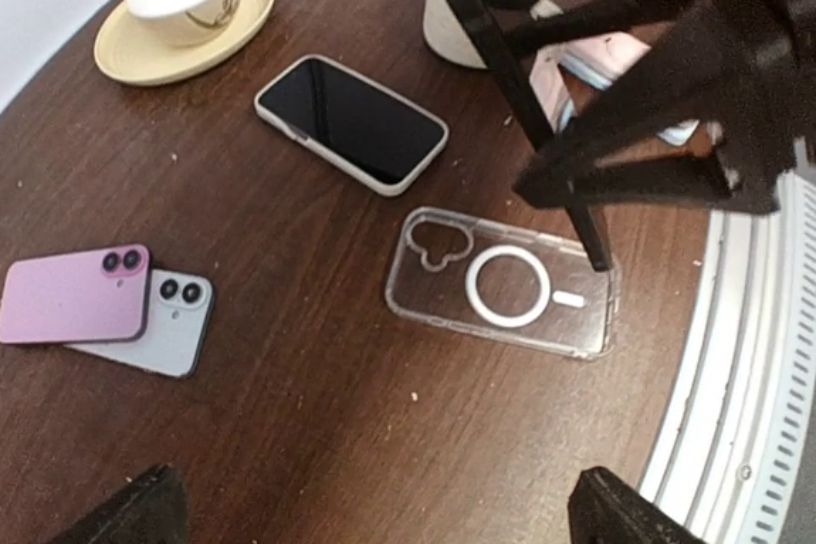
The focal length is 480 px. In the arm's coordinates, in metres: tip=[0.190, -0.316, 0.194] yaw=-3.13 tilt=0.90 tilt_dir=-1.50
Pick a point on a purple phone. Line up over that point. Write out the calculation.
Purple phone: pixel (85, 296)
Spot straight below the gripper: (402, 489)
Offset right in the image ≈ -0.225 m
Offset up in the image ≈ 0.115 m
Image right, in the arm's axes = (cos(yaw), sin(yaw)) = (cos(-3.13), sin(-3.13)) = (-1.000, -0.012)
Image up, in the arm's axes = (-sin(yaw), cos(yaw)) = (0.012, -1.000)
Move = offset right · image right + offset up · image up = -0.225 · (-1.000, -0.012) + 0.115 · (0.012, -1.000) = (0.226, -0.112) m
New position = tip + move = (0.190, -0.316) + (0.226, -0.112) = (0.416, -0.428) m
Distance to move = √(0.226² + (-0.112)²) = 0.252 m
Lined up to begin with (within 0.02 m)? 0.252 ≥ 0.02, so no
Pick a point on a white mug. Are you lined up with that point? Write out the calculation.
White mug: pixel (186, 17)
Spot straight below the gripper: (402, 489)
Offset right in the image ≈ -0.178 m
Offset up in the image ≈ 0.353 m
Image right, in the arm's axes = (cos(yaw), sin(yaw)) = (cos(-3.13), sin(-3.13)) = (-1.000, -0.012)
Image up, in the arm's axes = (-sin(yaw), cos(yaw)) = (0.012, -1.000)
Move = offset right · image right + offset up · image up = -0.178 · (-1.000, -0.012) + 0.353 · (0.012, -1.000) = (0.182, -0.351) m
New position = tip + move = (0.190, -0.316) + (0.182, -0.351) = (0.372, -0.667) m
Distance to move = √(0.182² + (-0.351)²) = 0.395 m
Lined up (within 0.02 m)? 0.395 ≥ 0.02, so no
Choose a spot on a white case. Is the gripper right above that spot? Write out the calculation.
White case: pixel (388, 189)
Spot straight below the gripper: (402, 489)
Offset right in the image ≈ -0.007 m
Offset up in the image ≈ 0.195 m
Image right, in the arm's axes = (cos(yaw), sin(yaw)) = (cos(-3.13), sin(-3.13)) = (-1.000, -0.012)
Image up, in the arm's axes = (-sin(yaw), cos(yaw)) = (0.012, -1.000)
Move = offset right · image right + offset up · image up = -0.007 · (-1.000, -0.012) + 0.195 · (0.012, -1.000) = (0.009, -0.195) m
New position = tip + move = (0.190, -0.316) + (0.009, -0.195) = (0.199, -0.511) m
Distance to move = √(0.009² + (-0.195)²) = 0.195 m
Lined up (within 0.02 m)? 0.195 ≥ 0.02, so no
